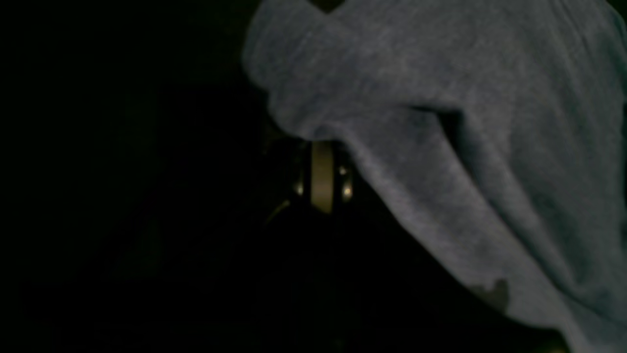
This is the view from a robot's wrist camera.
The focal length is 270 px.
[request] From this vantage point, how far off is pixel (211, 15)?
(A) 6 cm
(B) 8 cm
(C) 12 cm
[reply] (C)
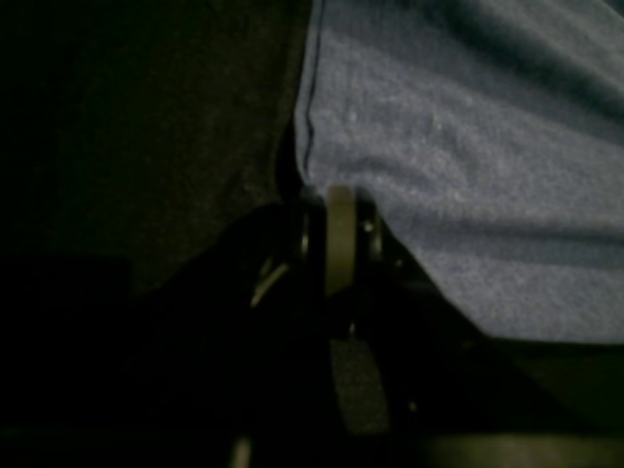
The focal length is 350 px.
[request] From this vantage point, how far off is pixel (223, 145)?
(A) 13 cm
(B) 30 cm
(C) 20 cm
[reply] (A)
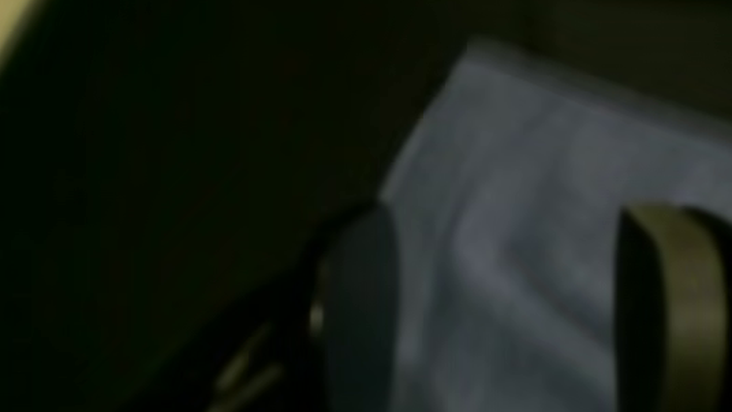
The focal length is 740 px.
[request] From this vantage point, how far off is pixel (504, 314)?
(A) 81 cm
(B) 23 cm
(C) 35 cm
(D) 53 cm
[reply] (B)
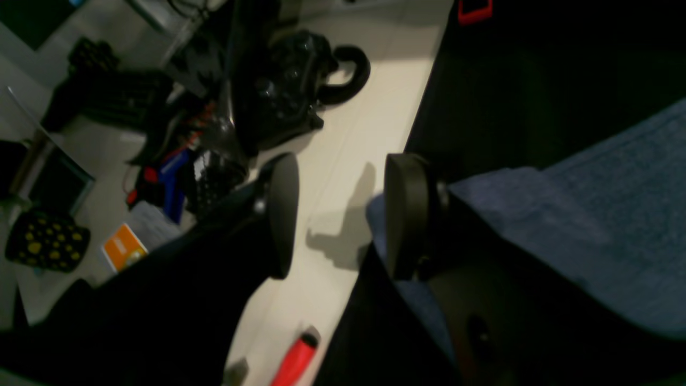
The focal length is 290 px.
[request] From this vantage point, how far off is pixel (618, 170)?
(A) 16 cm
(B) 32 cm
[reply] (A)
